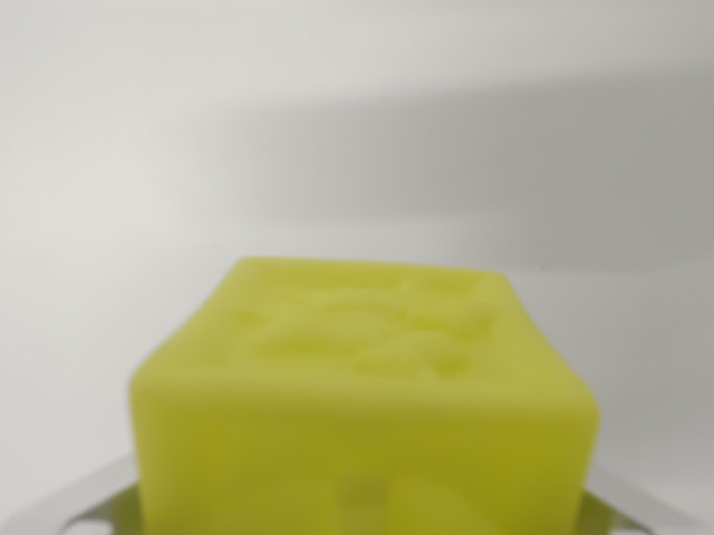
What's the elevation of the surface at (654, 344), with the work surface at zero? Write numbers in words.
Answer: Zero centimetres
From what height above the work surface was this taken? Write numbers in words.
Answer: Twenty-two centimetres
